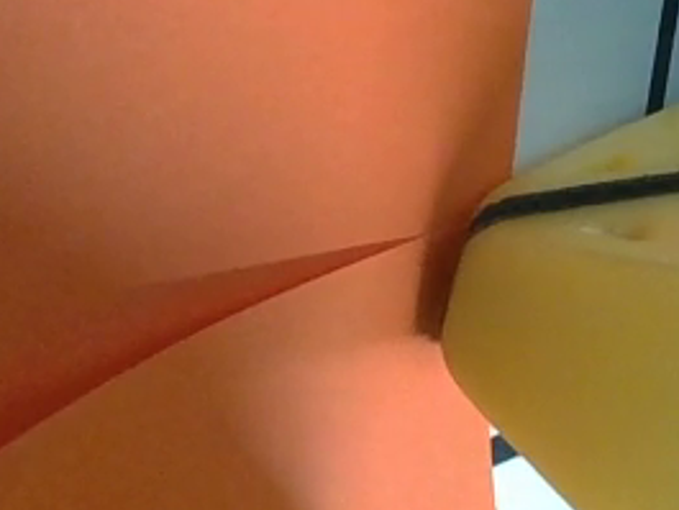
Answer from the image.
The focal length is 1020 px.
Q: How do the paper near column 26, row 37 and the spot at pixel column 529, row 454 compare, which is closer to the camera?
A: The paper near column 26, row 37, I think.
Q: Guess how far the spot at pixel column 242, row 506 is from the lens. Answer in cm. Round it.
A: 8 cm from the camera.
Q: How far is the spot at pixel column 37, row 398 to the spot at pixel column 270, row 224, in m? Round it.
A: It comes to 0.02 m.
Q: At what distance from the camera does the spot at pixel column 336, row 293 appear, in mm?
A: Approximately 87 mm.
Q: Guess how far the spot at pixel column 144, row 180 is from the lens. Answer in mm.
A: It's 71 mm away.
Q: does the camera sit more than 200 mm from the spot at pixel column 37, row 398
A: No
